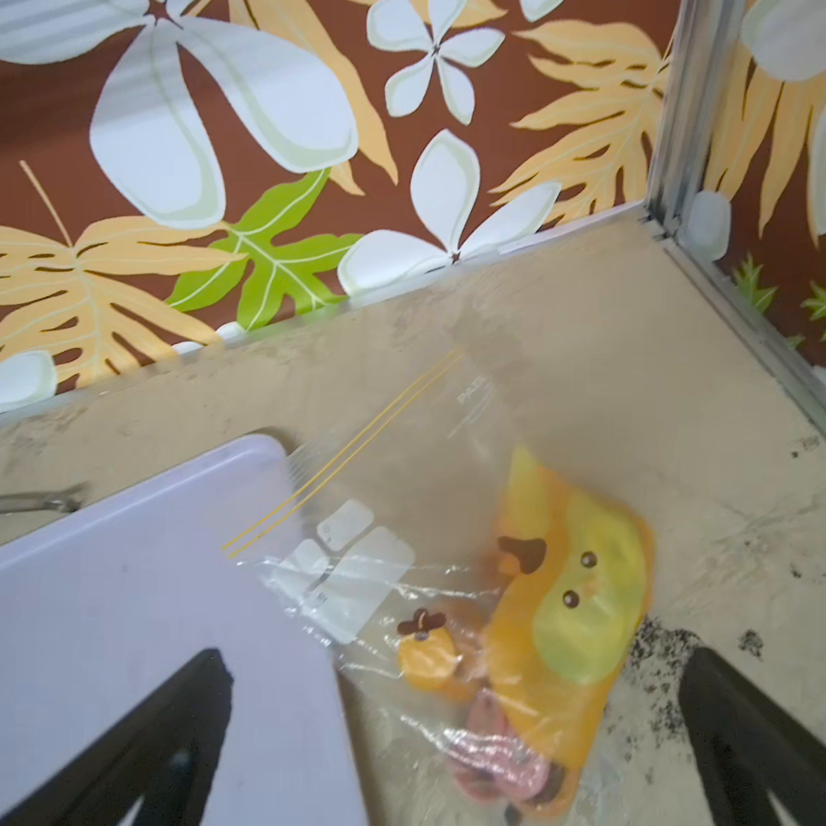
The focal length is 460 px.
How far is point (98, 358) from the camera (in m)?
0.451
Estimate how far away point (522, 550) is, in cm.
22.6
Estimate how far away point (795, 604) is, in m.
0.250
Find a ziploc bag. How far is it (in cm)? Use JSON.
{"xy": [467, 577], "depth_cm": 22.6}
